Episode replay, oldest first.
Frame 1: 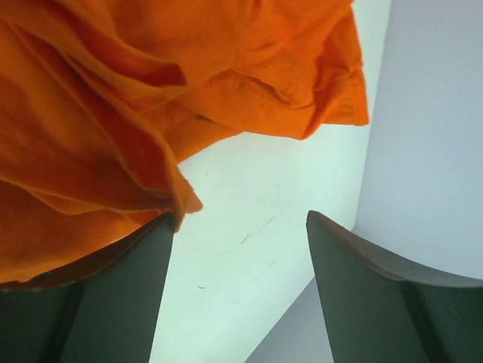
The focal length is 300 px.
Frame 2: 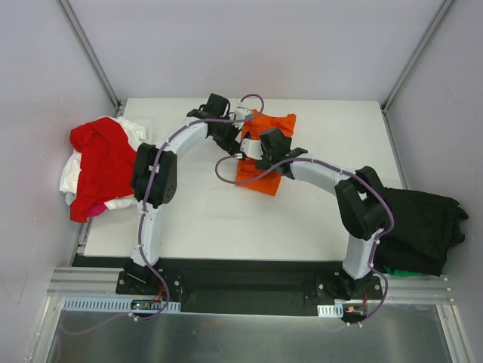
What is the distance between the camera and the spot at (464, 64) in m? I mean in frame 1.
0.335 m
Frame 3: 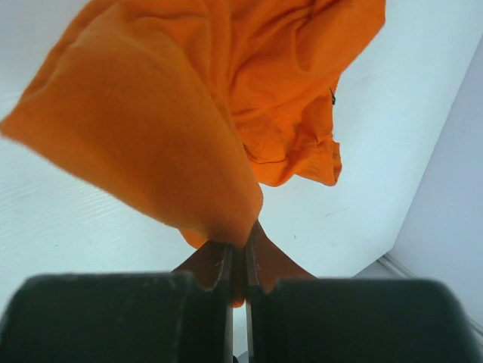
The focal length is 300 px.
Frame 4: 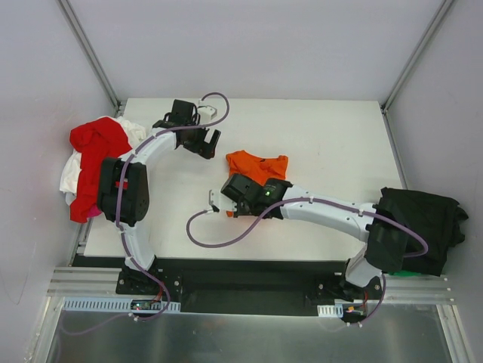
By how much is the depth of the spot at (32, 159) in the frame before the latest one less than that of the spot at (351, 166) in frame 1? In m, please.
0.273 m
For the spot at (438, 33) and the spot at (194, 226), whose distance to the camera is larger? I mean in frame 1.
The spot at (438, 33)
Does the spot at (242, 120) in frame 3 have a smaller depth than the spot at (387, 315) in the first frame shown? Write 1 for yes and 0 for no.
0
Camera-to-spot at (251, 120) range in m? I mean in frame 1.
0.219 m
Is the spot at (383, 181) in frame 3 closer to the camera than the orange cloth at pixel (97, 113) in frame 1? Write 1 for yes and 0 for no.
0
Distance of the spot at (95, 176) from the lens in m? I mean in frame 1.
0.132 m
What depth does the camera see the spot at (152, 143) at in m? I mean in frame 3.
0.125 m
